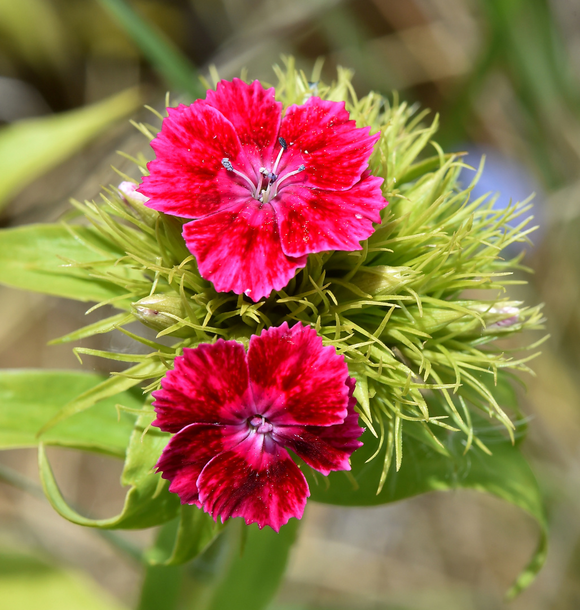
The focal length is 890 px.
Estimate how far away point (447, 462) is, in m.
0.109
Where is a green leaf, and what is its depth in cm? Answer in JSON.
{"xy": [442, 476], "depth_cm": 10.9}
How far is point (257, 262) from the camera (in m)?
0.086
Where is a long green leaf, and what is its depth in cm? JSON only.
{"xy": [135, 475], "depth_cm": 9.6}
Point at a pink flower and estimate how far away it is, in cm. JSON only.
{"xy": [263, 183], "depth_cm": 9.4}
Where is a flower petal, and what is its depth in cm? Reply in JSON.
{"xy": [241, 250], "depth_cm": 8.7}
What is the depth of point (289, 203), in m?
0.091
